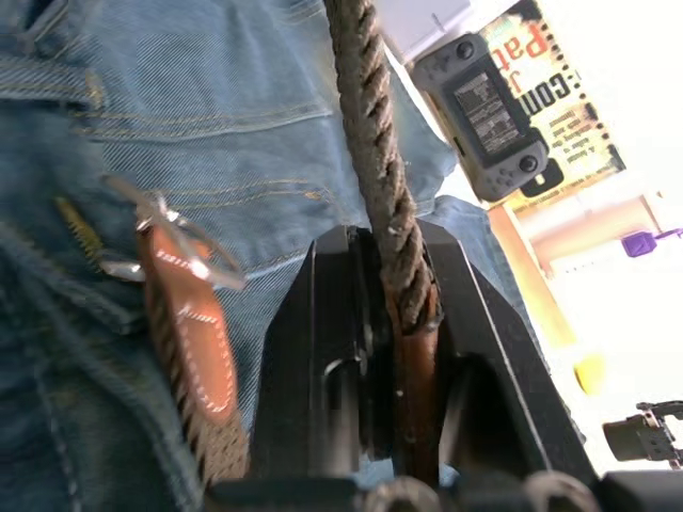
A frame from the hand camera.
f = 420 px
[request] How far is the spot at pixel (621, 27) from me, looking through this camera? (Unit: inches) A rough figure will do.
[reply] about 20 inches
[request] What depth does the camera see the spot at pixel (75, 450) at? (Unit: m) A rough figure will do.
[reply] about 0.10 metres
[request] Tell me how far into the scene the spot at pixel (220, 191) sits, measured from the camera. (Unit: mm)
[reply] about 189 millimetres
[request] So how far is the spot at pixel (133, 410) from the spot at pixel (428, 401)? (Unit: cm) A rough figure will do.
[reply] about 9 centimetres
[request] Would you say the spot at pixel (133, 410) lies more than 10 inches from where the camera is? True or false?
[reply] false
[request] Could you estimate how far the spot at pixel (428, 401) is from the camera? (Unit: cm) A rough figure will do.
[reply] about 6 centimetres
